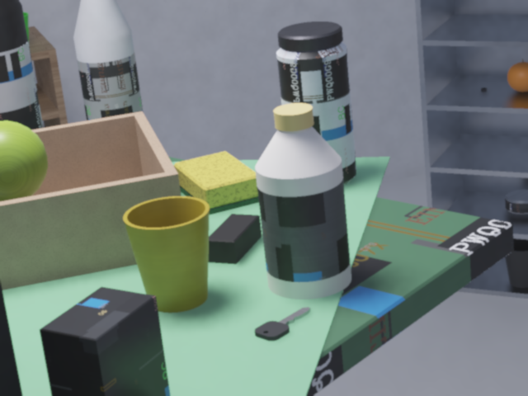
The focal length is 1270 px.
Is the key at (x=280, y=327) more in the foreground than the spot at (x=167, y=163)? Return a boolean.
True
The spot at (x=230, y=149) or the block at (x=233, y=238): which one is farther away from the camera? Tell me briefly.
The spot at (x=230, y=149), it's more distant.
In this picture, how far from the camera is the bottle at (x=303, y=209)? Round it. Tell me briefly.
I'd estimate 97 cm.
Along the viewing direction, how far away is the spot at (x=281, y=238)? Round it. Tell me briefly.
Maybe 98 cm.
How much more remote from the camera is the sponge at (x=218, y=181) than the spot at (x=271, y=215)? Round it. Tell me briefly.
Roughly 20 cm.
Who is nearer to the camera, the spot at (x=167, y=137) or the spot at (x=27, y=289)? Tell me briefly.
The spot at (x=27, y=289).
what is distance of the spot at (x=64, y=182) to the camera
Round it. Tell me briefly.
Roughly 126 cm.
